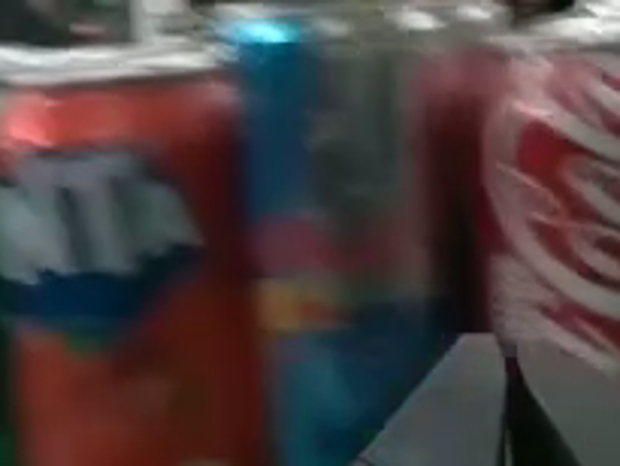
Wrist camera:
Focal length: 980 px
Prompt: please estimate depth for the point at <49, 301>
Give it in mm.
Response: Approx. 244 mm

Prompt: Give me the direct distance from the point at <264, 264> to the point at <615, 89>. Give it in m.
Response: Approx. 0.091 m

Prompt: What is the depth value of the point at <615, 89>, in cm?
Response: Approx. 20.7 cm

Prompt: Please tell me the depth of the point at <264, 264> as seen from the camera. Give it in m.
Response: Approx. 0.238 m

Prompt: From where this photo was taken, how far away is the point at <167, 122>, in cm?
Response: Approx. 23.9 cm

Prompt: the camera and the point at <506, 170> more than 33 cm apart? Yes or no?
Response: No

